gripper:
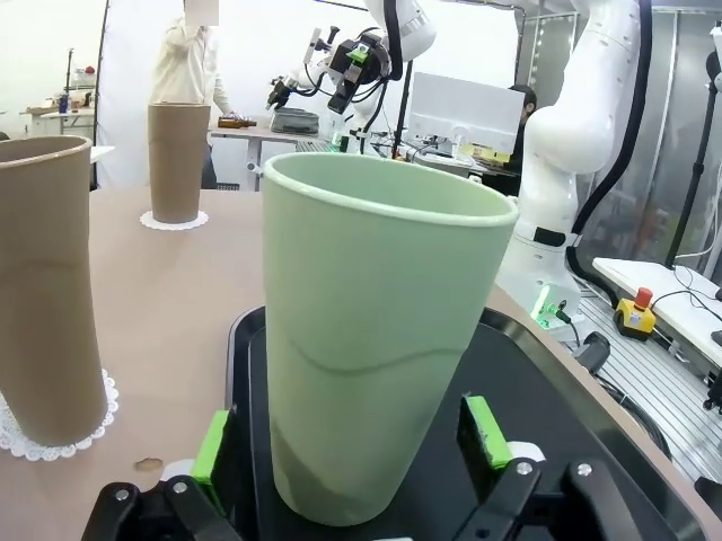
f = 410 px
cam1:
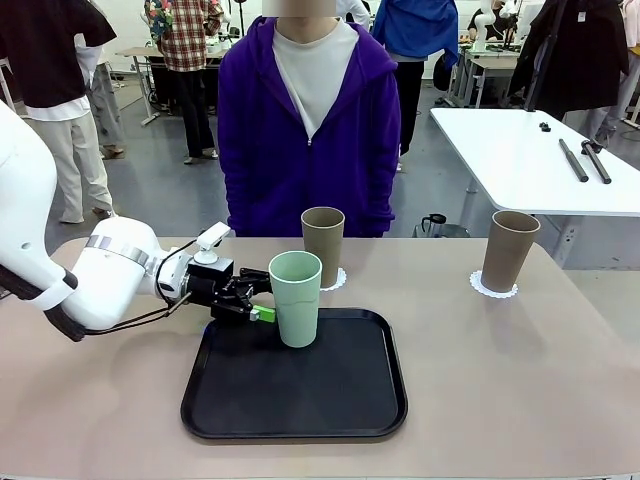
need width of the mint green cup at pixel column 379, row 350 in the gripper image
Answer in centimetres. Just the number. 6.9
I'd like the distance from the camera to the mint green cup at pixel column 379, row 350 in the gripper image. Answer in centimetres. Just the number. 11.4
